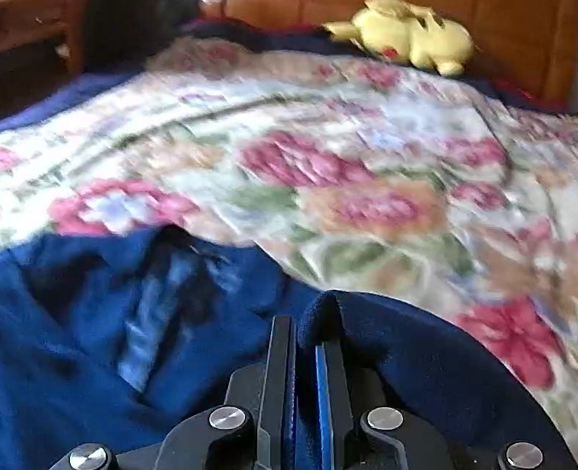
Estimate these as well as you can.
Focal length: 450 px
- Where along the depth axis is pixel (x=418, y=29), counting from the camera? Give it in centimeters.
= 126.7
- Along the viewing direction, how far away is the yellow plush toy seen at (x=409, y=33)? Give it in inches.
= 49.8
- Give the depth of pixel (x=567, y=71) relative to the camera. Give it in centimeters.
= 126.4
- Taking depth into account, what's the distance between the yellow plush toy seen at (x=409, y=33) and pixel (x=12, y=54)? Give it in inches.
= 50.1
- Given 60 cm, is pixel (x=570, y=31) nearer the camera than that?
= no
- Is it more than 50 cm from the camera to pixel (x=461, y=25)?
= yes
